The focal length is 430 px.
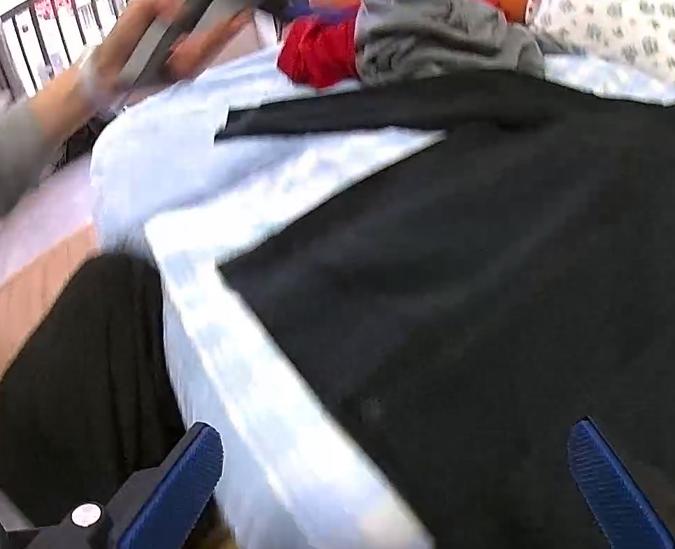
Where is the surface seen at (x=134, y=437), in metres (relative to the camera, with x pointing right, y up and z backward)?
(-0.173, -0.130, -0.312)

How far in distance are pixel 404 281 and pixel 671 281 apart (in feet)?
0.626

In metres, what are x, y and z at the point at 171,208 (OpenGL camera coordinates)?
(-0.214, 0.085, -0.516)

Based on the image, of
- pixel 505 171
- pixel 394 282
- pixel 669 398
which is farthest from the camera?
pixel 505 171

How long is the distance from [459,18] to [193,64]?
1.705 ft

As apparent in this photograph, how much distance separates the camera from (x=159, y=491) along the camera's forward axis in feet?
0.253

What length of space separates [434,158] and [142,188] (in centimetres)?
42.2

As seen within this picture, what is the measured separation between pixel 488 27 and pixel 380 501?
0.763 meters

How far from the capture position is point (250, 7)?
33.8 centimetres

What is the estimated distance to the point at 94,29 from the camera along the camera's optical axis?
230.3cm

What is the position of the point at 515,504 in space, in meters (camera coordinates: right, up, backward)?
(0.082, -0.109, -0.170)

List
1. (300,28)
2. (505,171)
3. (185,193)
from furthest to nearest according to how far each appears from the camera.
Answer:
(300,28)
(185,193)
(505,171)

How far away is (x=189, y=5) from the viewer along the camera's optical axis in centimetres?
30.7

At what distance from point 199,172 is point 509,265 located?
0.461 m

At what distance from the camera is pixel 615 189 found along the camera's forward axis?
0.308 m

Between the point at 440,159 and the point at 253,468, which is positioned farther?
the point at 440,159

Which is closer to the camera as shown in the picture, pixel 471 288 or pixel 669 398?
pixel 669 398

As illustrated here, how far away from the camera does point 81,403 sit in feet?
1.027

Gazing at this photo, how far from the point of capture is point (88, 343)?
13.62 inches

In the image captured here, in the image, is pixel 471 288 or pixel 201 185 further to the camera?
pixel 201 185

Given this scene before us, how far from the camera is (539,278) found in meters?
0.248

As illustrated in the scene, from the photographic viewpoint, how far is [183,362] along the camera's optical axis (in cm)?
33.2

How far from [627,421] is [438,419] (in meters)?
0.104
